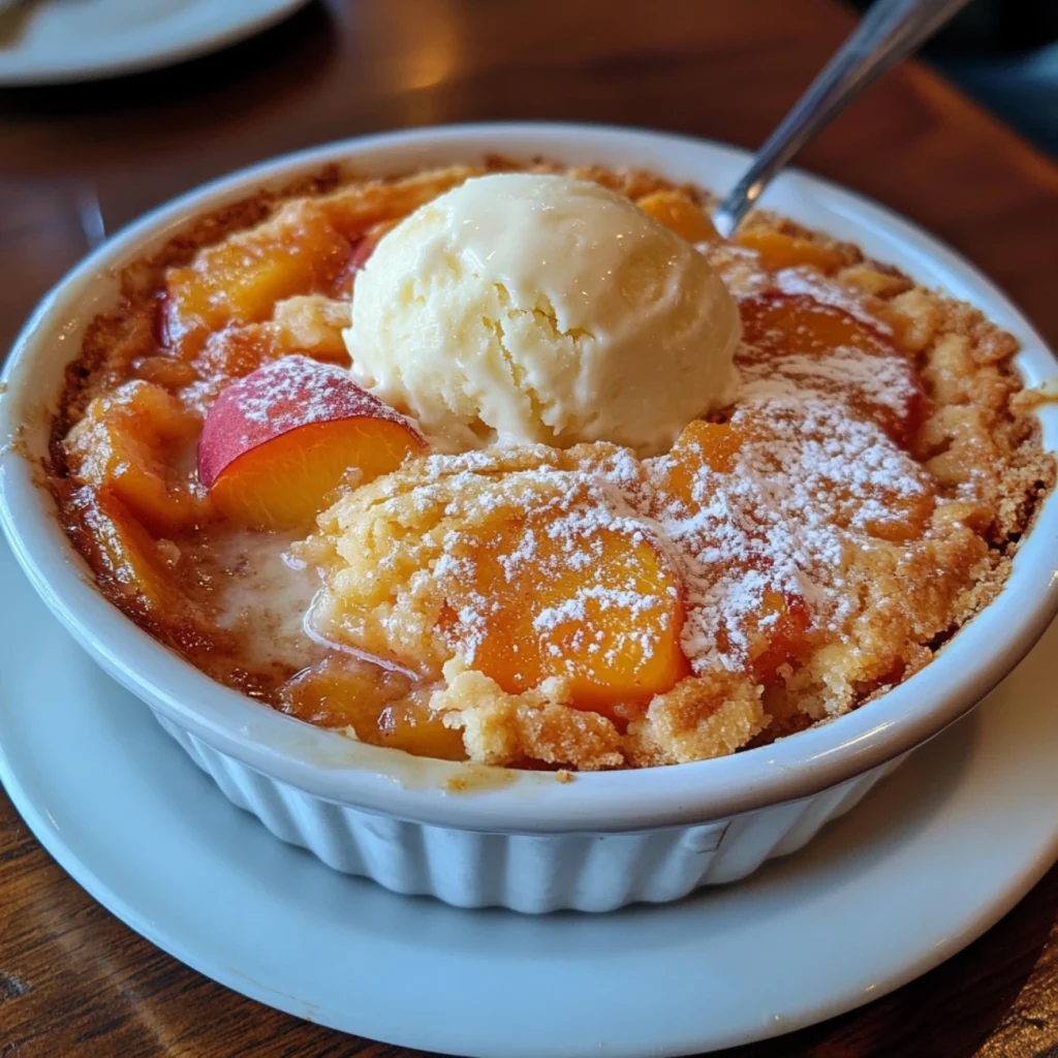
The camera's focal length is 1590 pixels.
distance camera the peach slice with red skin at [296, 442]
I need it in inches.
9
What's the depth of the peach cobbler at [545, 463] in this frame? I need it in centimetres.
24
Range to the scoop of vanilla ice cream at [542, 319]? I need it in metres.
0.25
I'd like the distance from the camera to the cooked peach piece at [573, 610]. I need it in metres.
0.22
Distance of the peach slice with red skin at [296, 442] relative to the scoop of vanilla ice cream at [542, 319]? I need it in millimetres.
43
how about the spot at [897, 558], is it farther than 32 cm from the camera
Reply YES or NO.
NO
